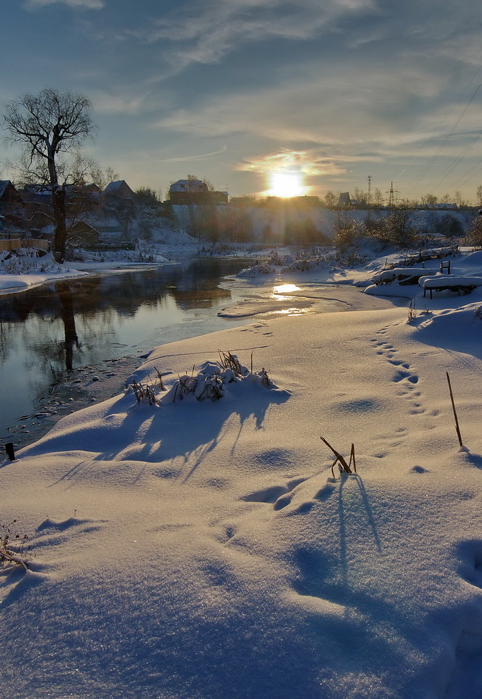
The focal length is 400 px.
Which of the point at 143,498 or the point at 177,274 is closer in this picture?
the point at 143,498

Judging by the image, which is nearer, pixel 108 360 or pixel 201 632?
pixel 201 632

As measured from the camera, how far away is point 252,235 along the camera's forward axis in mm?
70500

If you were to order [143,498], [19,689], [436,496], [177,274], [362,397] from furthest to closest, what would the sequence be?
[177,274] > [362,397] > [143,498] > [436,496] > [19,689]

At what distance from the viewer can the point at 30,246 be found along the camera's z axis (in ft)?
105

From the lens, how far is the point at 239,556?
196 cm

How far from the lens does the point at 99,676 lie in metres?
1.48

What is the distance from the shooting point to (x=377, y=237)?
30641 millimetres

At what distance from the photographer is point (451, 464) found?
265cm

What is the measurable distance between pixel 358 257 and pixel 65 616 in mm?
26096

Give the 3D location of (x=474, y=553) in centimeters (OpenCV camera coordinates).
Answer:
(109, 95, 189)

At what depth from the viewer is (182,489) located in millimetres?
2852

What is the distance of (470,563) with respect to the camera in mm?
1828

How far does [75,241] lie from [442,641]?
4551 centimetres

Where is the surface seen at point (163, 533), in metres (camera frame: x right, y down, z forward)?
(-0.43, 1.02, 2.25)

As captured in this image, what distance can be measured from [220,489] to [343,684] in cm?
153

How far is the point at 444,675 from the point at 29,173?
108ft

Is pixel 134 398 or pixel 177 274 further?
pixel 177 274

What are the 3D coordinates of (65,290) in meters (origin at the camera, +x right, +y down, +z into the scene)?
(-7.92, -2.67, 18.30)

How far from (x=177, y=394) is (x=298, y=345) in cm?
291

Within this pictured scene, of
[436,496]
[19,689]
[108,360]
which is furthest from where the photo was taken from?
[108,360]

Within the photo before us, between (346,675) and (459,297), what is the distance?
1004cm

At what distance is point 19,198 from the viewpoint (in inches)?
1522
